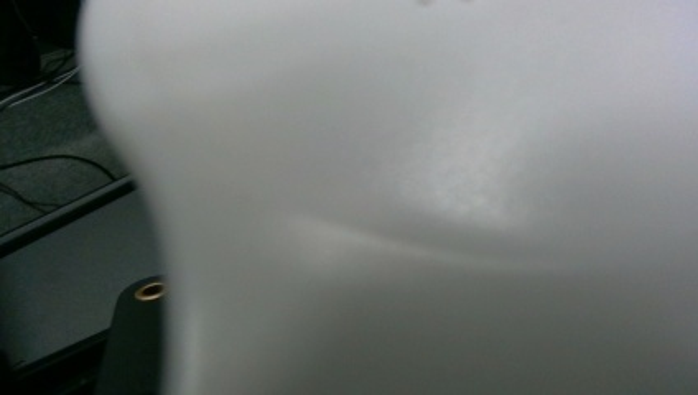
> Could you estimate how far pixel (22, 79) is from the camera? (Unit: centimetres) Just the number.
157.8
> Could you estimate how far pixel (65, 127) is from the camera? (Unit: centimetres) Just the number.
145.5
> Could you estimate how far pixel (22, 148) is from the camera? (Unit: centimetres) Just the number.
139.5
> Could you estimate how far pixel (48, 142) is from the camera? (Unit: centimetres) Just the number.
141.3
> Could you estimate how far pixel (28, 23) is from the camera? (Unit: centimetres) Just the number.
149.3
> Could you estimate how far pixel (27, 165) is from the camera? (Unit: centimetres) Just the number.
135.5
